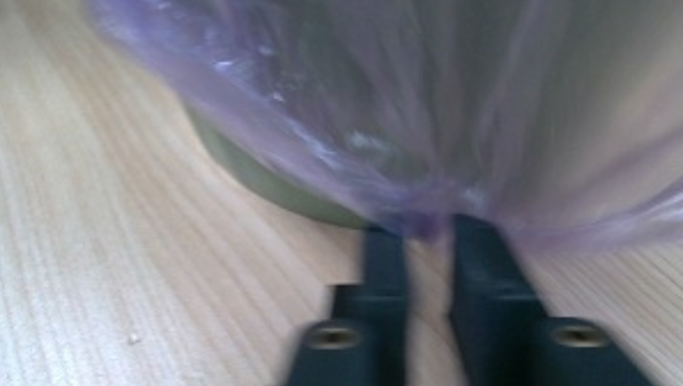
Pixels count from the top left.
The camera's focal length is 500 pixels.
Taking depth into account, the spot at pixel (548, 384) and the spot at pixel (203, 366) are 94 mm apart.
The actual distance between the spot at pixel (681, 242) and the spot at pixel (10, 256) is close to 206 mm.
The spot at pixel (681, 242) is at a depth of 153 mm.
